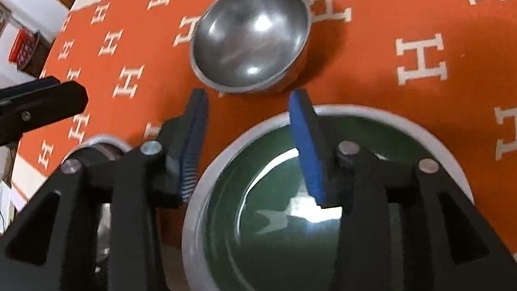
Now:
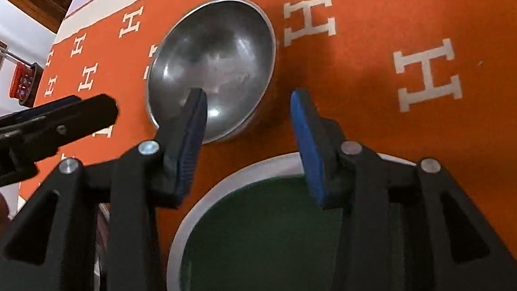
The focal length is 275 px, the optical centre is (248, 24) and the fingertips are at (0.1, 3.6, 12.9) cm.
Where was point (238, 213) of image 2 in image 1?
[265, 153]
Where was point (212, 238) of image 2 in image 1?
[239, 178]
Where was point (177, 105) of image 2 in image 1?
[218, 63]
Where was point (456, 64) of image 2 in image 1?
[444, 54]
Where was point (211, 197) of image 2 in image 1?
[239, 143]
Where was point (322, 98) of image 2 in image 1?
[334, 69]
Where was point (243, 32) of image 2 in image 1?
[279, 9]
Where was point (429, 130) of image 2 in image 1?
[420, 100]
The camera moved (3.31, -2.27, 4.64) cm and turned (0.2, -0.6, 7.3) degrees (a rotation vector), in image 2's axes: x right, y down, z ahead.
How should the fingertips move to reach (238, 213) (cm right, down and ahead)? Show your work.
In image 1: (265, 153)
Lens distortion: too large to triangulate
Depth by eye ~ 13.1 cm
Right of the camera ~ -0.6 cm
Down from the camera ~ 10.9 cm
Offset = (right, down, depth) - fingertips = (-0.6, 10.9, 13.1) - (0.1, 3.6, 12.9) = (-0.7, 7.3, 0.2) cm
If I closed now, would that point be between the fingertips? no
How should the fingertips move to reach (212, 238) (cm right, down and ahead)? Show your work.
In image 1: (239, 178)
Lens distortion: too large to triangulate
Depth by eye ~ 13.0 cm
Right of the camera ~ -2.2 cm
Down from the camera ~ 13.2 cm
Offset = (right, down, depth) - fingertips = (-2.2, 13.2, 13.0) - (0.1, 3.6, 12.9) = (-2.3, 9.6, 0.1) cm
If I closed now, would that point be between the fingertips? no
